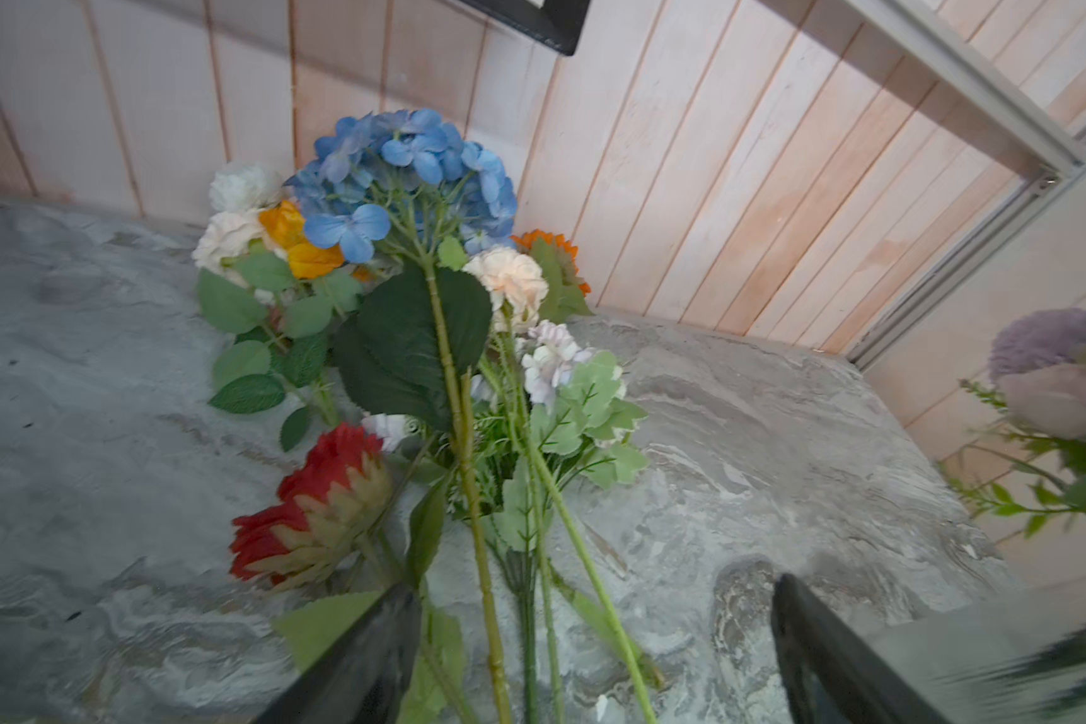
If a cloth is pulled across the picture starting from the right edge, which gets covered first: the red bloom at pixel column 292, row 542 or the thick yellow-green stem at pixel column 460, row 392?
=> the thick yellow-green stem
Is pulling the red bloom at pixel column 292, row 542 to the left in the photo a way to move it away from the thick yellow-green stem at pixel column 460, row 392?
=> yes
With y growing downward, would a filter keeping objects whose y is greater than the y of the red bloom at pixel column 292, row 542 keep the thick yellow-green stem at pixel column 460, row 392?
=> no
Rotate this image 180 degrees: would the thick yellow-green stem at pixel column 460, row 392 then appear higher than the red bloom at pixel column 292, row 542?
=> no
